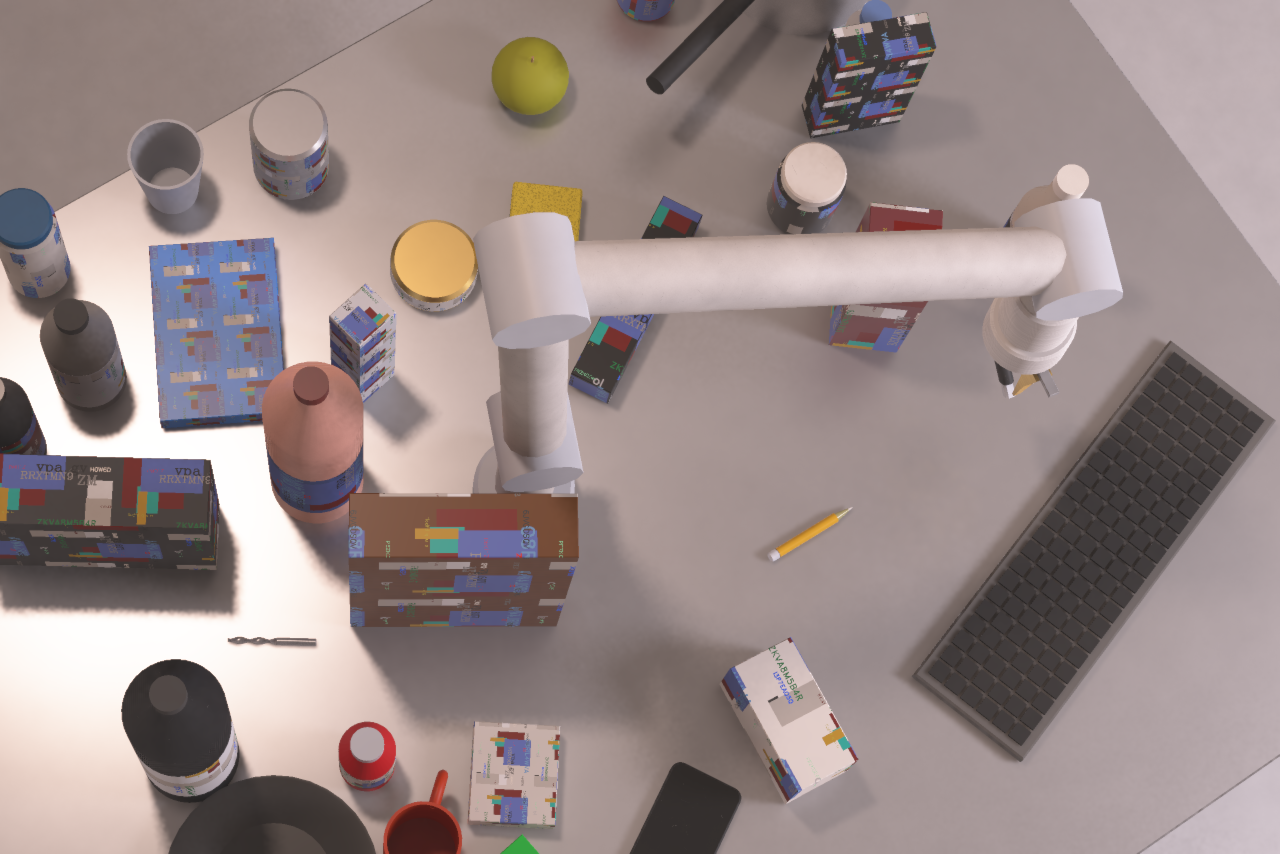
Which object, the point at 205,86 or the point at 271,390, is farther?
the point at 205,86

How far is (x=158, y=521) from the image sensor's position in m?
2.40

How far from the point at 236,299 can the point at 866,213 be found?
607mm

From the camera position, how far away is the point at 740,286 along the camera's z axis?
204.7cm

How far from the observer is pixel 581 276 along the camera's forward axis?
1.98 meters

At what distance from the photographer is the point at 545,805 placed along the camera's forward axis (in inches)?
98.04

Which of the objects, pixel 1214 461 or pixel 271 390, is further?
pixel 1214 461

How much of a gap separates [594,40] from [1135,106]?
0.56 m

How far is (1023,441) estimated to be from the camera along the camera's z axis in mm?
2663

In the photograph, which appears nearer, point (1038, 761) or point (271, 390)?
point (271, 390)

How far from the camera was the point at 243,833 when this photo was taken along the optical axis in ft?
8.14

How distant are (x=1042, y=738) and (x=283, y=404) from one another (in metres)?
0.80

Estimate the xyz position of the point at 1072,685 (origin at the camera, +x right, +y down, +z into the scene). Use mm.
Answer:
(411, 246, 2585)

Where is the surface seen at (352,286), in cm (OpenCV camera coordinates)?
(-27.9, -13.7, 264.0)

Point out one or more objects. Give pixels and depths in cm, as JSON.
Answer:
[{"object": "bottle", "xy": [181, 729], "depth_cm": 223.7}]

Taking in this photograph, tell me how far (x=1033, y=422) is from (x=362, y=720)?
716 millimetres

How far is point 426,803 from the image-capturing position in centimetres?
241.9

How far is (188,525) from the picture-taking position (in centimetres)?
239.7
